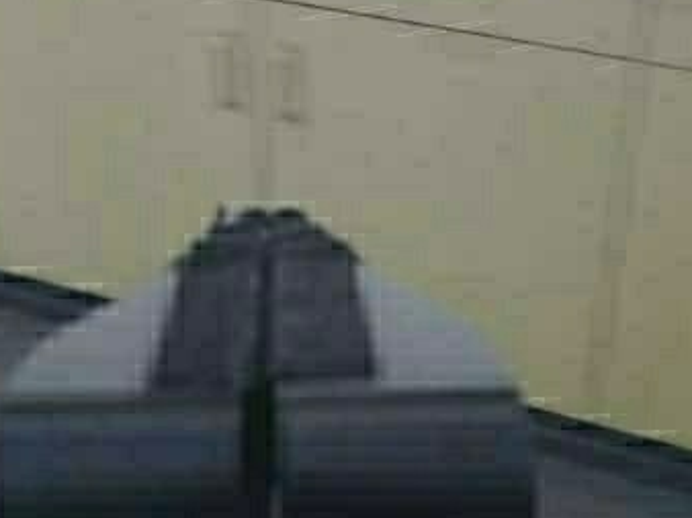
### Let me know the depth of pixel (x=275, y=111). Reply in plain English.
I'd estimate 1.48 meters.

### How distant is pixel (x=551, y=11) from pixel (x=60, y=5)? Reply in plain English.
Straight line: 0.59 meters.

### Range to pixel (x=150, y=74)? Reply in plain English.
It's 1.50 meters away.

